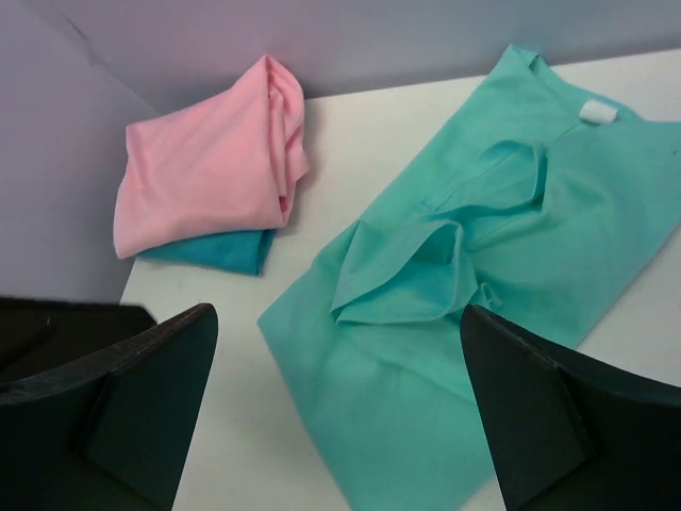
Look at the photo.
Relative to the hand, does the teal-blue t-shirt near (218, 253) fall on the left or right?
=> From what I can see, left.
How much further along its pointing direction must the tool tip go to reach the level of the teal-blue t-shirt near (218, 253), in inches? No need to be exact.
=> 8 in along the approach axis.
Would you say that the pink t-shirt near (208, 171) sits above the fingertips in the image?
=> Yes.
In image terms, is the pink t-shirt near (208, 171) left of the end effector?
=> yes
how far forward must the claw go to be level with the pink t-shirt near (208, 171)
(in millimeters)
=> About 265 mm along the axis.
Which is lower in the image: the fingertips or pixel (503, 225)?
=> In the image, the fingertips appear lower than pixel (503, 225).
